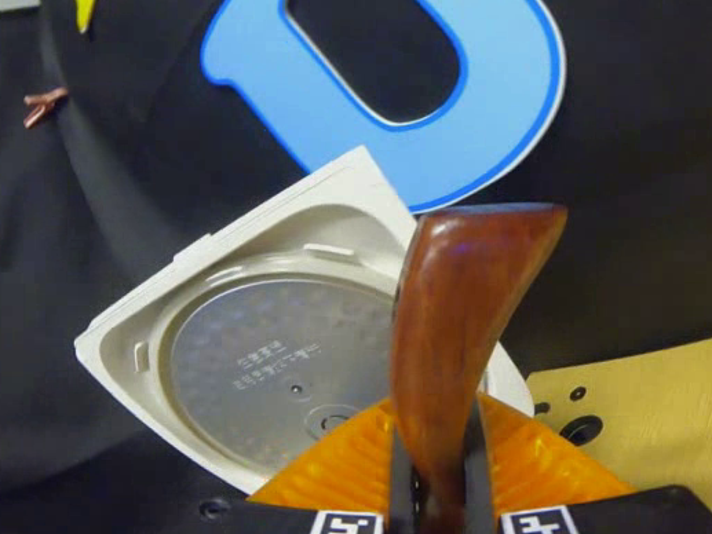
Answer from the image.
Q: Between the lid at [270, 350] and the surface at [174, 402], how far is it?
A: about 9.4 centimetres
Q: The surface at [676, 152] — depth?
A: about 24.9 centimetres
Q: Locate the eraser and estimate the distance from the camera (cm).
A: I'd need a view that shows the eraser, and this one doesn't.
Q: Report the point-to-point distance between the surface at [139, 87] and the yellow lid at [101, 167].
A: I don't see any yellow lid in this image.
